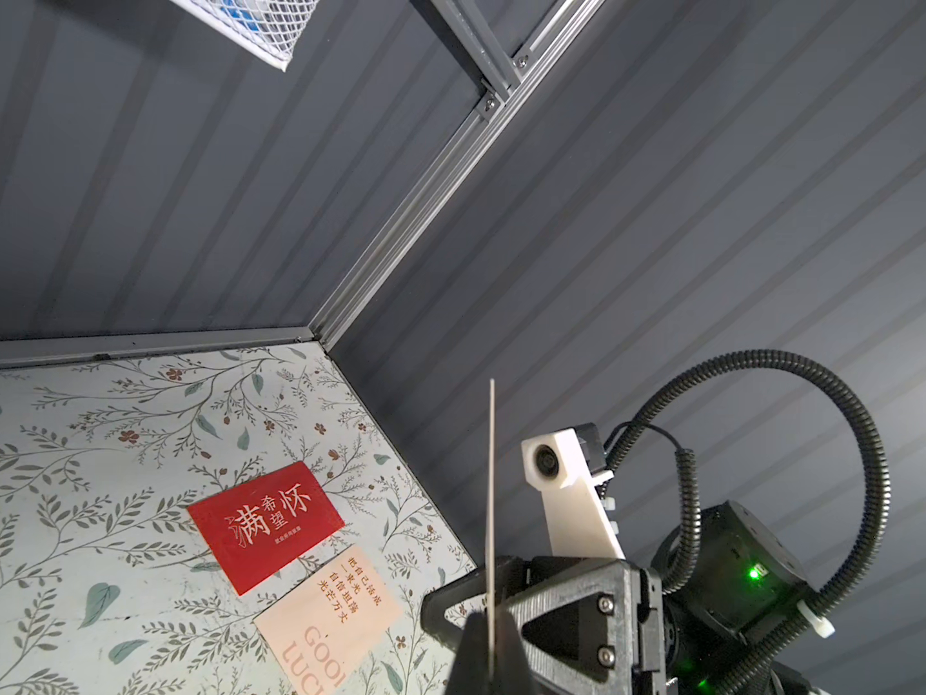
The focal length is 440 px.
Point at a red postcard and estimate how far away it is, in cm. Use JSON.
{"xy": [265, 520], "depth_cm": 45.6}
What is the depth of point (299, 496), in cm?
50.1
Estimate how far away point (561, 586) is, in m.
0.194
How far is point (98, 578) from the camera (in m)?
0.332
